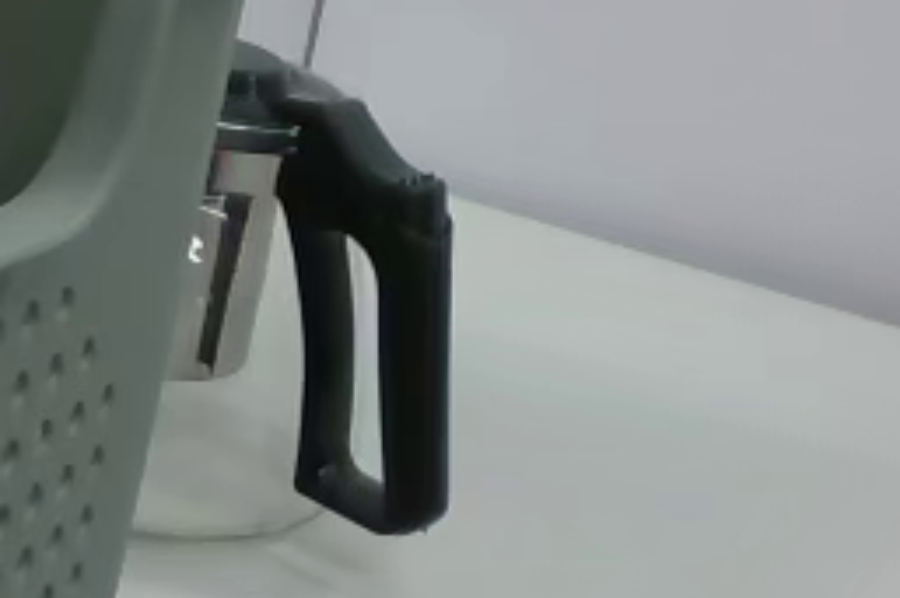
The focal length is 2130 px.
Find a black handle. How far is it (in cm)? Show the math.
Location: (348, 190)
Edges: (354, 101), (386, 534)
Size in pixels = sqrt((386 - 354)**2 + (534 - 101)**2) = 434 px
Actual size ~ 11.1 cm
Depth = focal length * actual size / size in pixels = 2130 * 11.1 / 434 = 54.5 cm
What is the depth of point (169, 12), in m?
0.278
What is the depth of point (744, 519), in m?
0.663
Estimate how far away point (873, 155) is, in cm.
90.9
